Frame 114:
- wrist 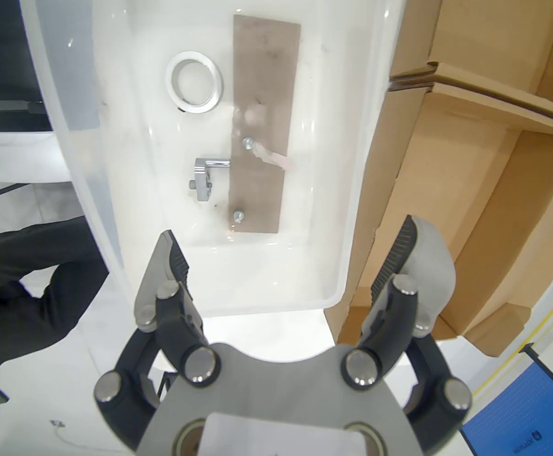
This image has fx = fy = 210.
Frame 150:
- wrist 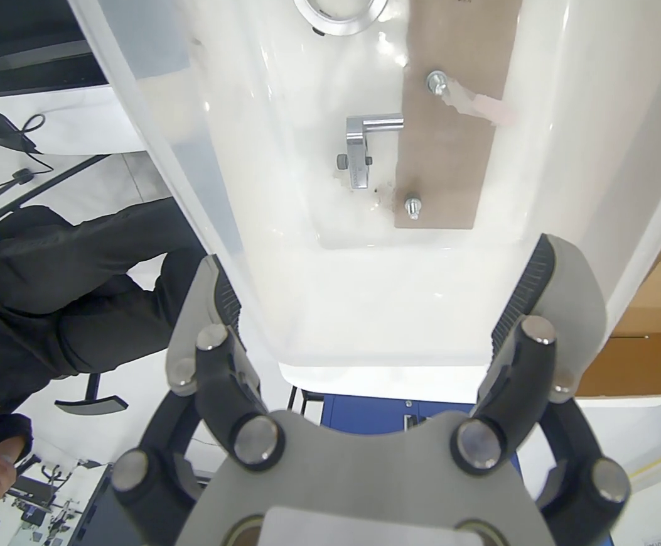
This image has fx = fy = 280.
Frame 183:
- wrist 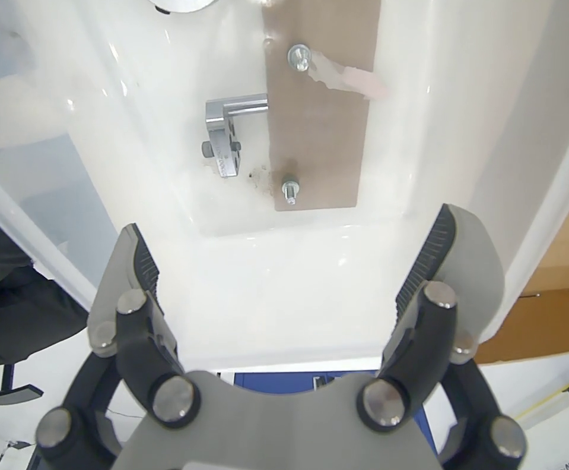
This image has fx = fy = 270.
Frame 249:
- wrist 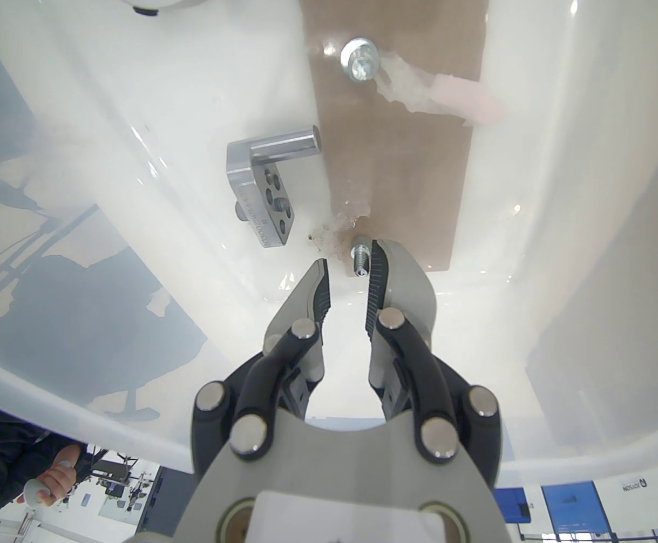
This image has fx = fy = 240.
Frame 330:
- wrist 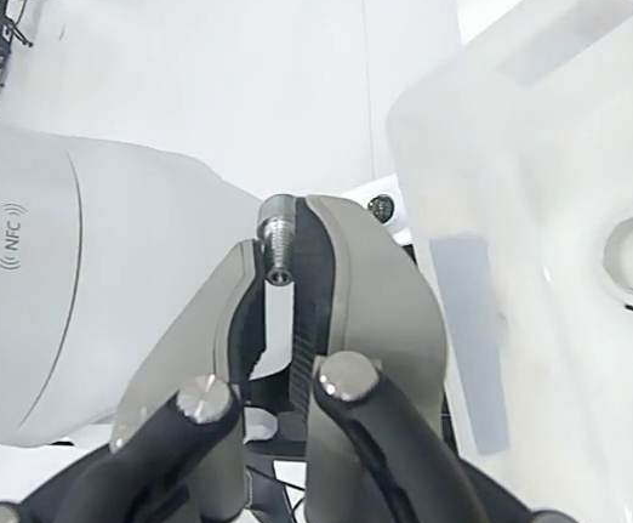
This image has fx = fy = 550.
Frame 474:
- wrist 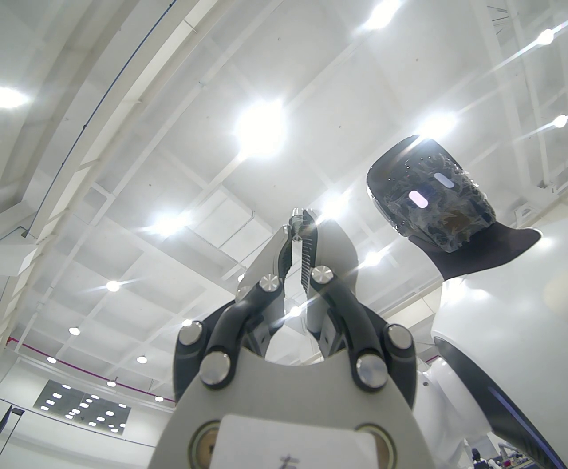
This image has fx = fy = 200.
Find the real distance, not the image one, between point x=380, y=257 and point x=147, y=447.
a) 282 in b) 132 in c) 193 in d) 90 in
a
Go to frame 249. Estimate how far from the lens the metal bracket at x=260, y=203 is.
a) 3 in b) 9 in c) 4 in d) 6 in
c
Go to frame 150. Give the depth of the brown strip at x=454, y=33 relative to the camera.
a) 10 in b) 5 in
b
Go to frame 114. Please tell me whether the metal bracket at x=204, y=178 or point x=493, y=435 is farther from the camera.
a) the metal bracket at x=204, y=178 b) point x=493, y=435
b
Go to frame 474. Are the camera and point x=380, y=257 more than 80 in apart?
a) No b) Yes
b
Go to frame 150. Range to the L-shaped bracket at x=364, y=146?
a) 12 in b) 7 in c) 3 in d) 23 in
b
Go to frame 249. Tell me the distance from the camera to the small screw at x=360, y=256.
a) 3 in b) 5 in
b
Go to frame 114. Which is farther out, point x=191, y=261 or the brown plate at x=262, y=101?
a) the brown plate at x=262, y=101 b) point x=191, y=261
b
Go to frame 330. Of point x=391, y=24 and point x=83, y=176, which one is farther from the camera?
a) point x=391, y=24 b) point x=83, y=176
a
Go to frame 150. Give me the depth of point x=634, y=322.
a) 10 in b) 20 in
a
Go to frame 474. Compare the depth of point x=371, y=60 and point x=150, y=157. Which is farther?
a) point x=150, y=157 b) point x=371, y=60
a
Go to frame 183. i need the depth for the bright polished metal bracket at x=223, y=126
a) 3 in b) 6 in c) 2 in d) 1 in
b
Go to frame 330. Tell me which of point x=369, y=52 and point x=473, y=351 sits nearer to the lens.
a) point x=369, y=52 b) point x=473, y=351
b
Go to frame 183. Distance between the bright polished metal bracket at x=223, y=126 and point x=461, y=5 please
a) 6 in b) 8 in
a
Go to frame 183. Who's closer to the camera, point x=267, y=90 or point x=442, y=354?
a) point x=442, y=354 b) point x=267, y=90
a
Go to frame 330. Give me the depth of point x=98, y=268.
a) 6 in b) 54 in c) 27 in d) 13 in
d
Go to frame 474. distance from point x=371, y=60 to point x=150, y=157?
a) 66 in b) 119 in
b
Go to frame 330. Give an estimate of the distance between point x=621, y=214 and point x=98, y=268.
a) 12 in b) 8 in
a
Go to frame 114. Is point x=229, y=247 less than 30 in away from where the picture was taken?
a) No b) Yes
b
